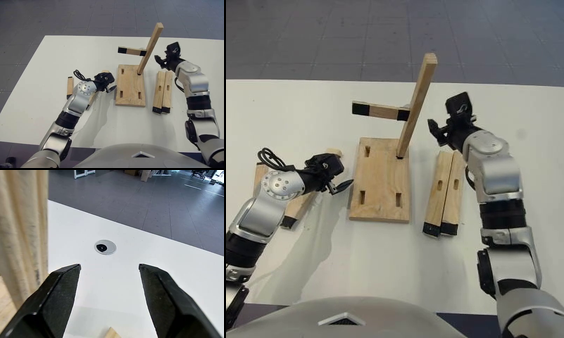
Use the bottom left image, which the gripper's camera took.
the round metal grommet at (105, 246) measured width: 57 millimetres
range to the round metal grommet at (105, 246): 284 millimetres
